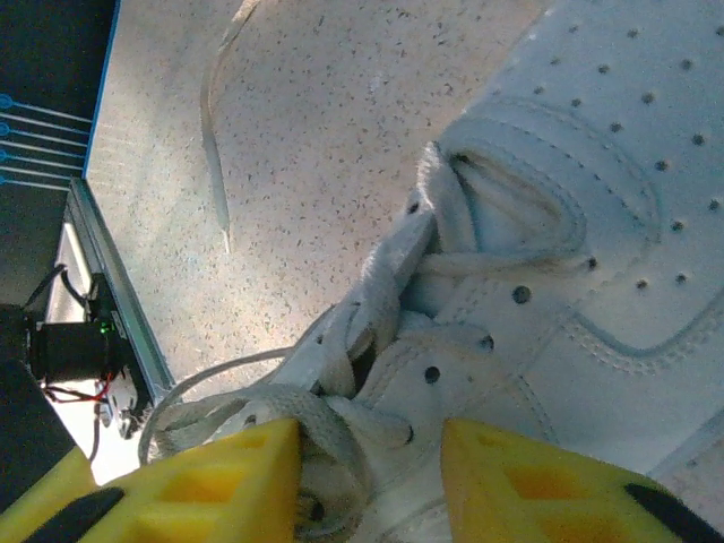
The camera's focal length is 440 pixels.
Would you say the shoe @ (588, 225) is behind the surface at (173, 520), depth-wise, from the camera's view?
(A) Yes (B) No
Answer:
(A) Yes
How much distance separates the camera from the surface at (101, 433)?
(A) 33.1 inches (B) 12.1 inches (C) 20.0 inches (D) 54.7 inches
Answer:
(C) 20.0 inches
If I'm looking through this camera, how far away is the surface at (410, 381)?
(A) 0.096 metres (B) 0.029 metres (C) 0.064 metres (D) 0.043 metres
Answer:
(A) 0.096 metres
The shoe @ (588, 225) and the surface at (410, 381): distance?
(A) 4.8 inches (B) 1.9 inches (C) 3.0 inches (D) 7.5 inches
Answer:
(B) 1.9 inches
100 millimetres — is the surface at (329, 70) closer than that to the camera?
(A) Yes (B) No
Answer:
(B) No
